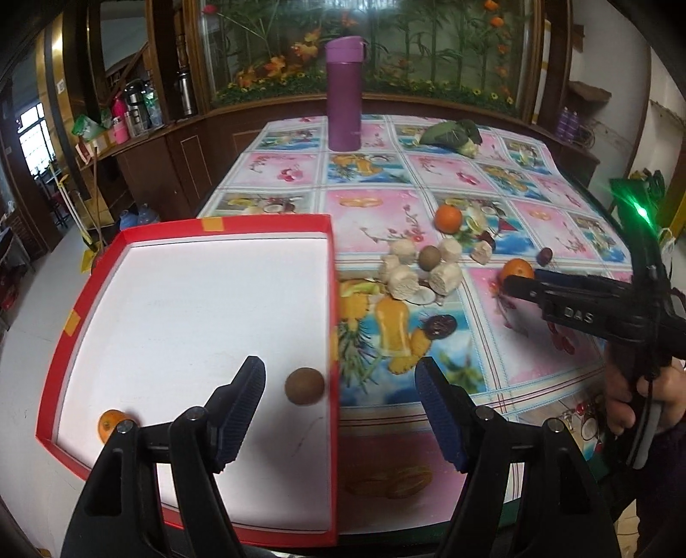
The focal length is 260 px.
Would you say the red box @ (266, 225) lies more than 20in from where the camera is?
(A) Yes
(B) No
B

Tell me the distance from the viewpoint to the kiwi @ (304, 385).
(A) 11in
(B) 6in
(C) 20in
B

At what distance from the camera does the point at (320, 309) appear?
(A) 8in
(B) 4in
A

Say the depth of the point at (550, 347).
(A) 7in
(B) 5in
A

